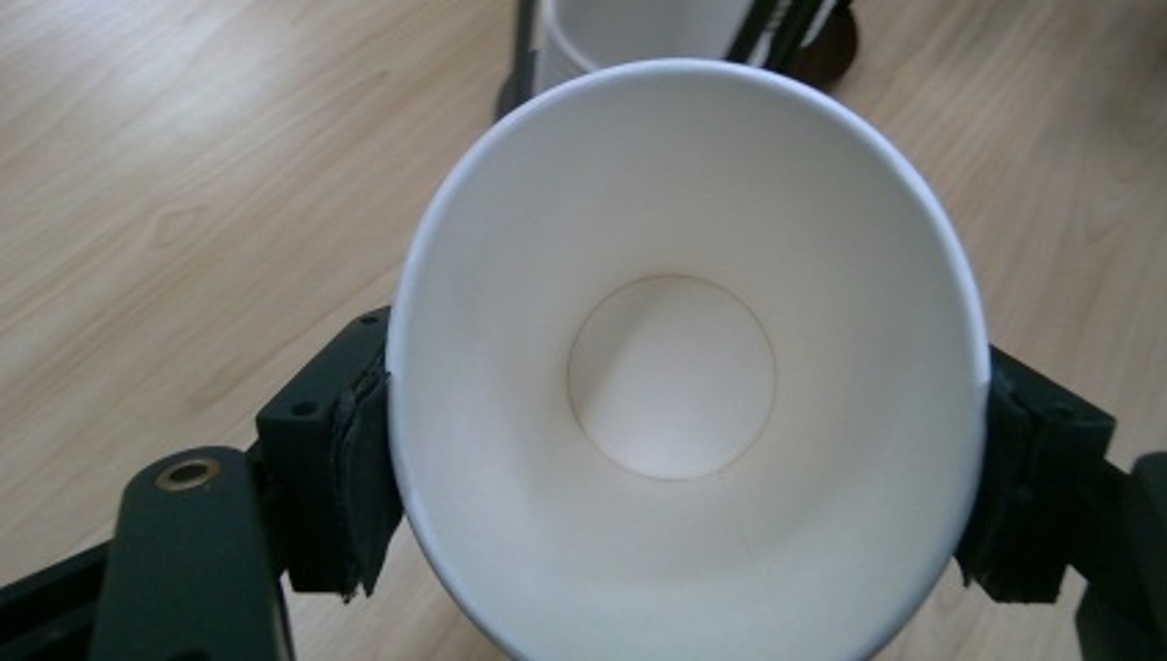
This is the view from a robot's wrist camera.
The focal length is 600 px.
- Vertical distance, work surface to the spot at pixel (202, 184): 0.0 cm
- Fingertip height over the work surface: 8.7 cm
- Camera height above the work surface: 19.1 cm
